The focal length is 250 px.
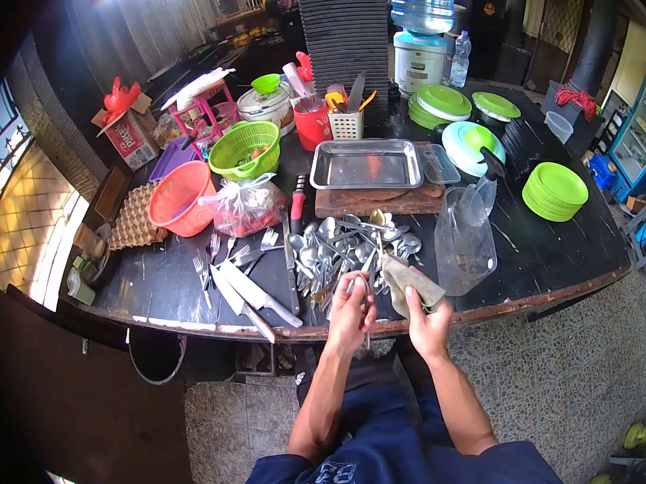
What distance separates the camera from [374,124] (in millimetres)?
866

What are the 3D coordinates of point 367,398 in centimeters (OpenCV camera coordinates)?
(8.5, 33.0, 43.9)

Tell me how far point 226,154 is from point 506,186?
96.8 centimetres

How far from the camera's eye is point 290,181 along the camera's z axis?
87.4 centimetres

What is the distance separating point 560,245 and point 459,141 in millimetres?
487

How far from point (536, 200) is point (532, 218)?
0.234 ft

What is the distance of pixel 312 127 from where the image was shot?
735 mm

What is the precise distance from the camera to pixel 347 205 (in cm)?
66.6

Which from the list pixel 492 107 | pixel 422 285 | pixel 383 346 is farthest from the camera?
pixel 383 346

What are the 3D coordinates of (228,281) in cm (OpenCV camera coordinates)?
(-25.9, 10.5, 63.5)

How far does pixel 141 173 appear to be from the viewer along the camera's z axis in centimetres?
104.0

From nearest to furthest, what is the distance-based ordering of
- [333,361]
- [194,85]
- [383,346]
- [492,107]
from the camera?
[333,361] < [194,85] < [492,107] < [383,346]

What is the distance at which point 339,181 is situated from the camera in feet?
2.21

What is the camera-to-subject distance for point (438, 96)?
2.457 ft

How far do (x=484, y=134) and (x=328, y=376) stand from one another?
789 mm

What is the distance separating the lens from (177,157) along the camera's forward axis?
1041mm

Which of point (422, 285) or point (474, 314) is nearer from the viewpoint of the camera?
point (422, 285)

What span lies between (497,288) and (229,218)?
0.73m

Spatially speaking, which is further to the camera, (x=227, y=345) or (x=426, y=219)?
(x=227, y=345)

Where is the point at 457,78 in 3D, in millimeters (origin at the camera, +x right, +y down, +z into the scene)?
(658, -843, 916)

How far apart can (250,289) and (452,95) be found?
98.6 centimetres

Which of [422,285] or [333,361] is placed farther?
[333,361]

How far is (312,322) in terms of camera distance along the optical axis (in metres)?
0.56
